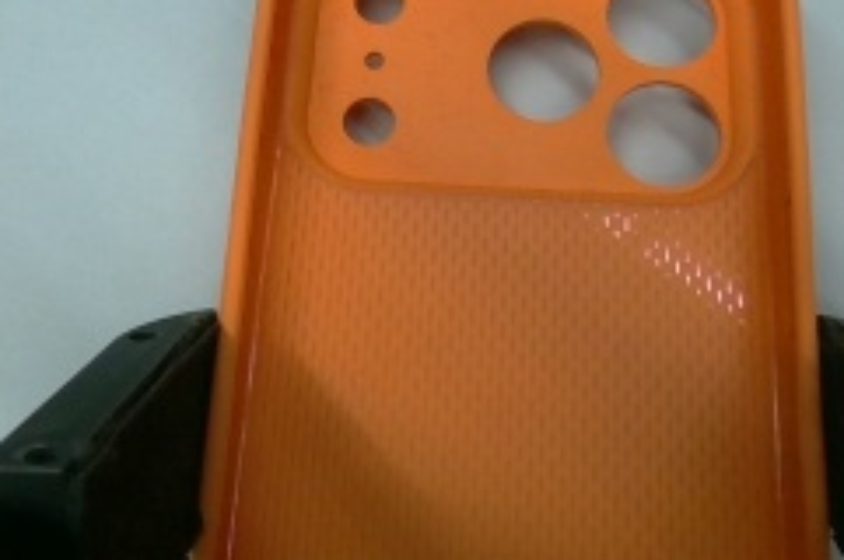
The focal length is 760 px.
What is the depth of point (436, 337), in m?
0.090
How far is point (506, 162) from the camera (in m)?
0.097
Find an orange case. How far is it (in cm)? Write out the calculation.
Position in the image: (513, 498)
Edge pixels: (226, 298), (811, 294)
Apparent size = sqrt((811 - 226)^2 + (298 - 294)^2) = 585 px
Actual size ≈ 6.6 cm
Distance = focal length * actual size / apparent size = 760 * 6.6 / 585 = 8.6 cm
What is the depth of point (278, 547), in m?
0.084
